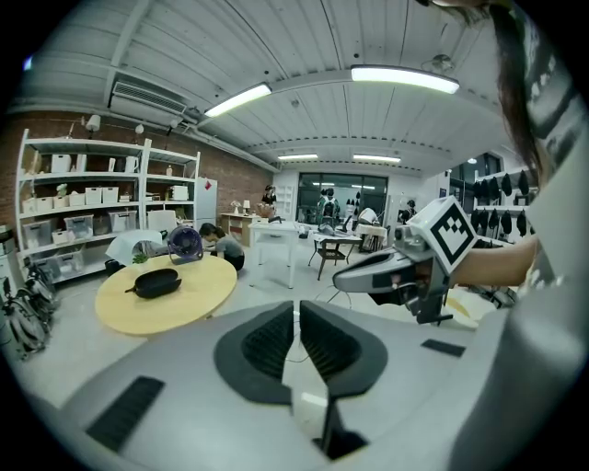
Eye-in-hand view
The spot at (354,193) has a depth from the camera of 4.73 m.
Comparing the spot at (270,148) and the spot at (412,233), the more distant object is the spot at (270,148).
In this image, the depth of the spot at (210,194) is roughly 2.61 m.
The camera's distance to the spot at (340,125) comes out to 2.41 m.
